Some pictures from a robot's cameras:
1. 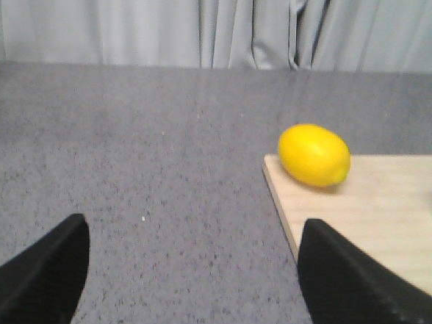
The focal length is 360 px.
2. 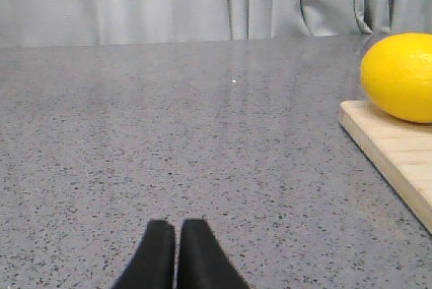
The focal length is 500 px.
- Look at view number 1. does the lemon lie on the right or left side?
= right
